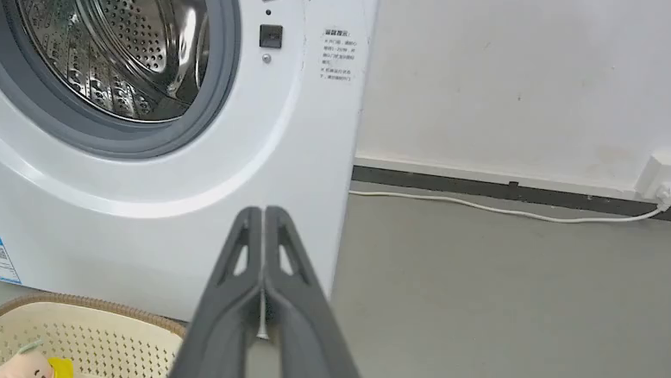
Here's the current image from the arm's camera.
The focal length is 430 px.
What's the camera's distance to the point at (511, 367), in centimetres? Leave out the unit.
70.6
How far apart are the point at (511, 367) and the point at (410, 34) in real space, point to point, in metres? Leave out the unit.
0.625
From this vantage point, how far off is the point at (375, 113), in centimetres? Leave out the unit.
98.9
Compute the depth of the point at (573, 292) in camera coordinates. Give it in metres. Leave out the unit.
0.861
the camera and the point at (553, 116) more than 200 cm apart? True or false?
false
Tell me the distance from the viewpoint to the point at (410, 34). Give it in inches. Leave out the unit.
35.2
